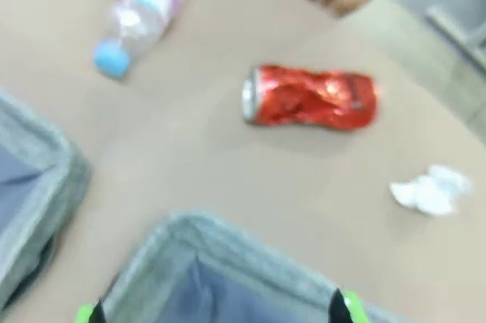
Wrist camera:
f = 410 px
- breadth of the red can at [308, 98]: 4.9 cm
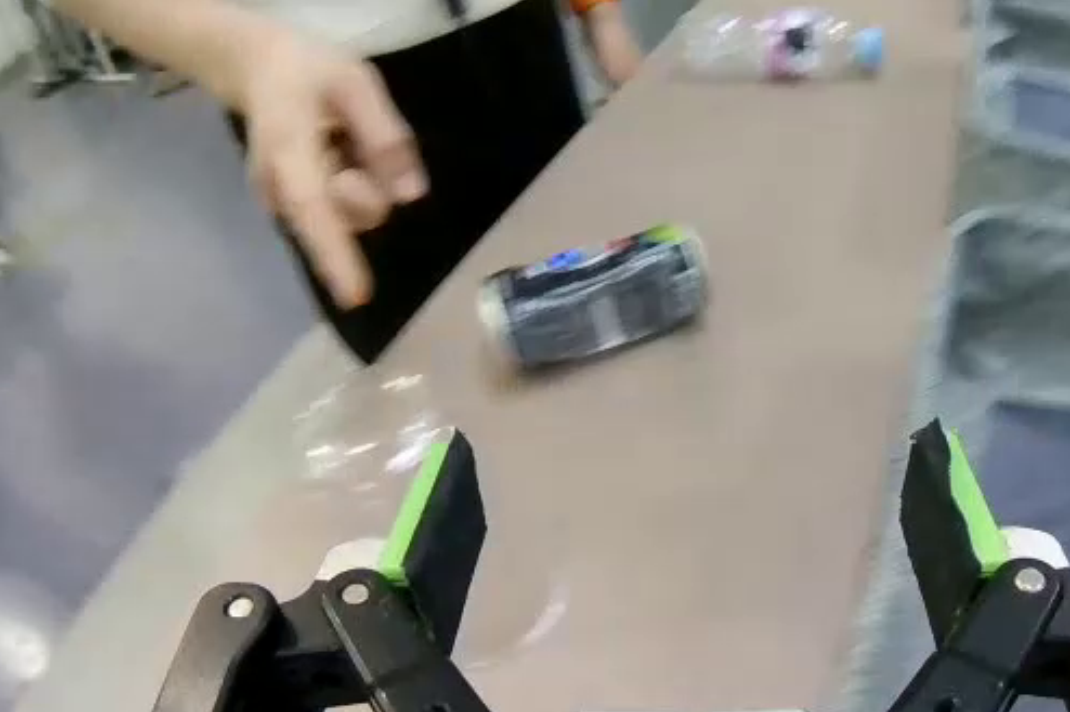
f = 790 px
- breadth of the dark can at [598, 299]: 5.5 cm
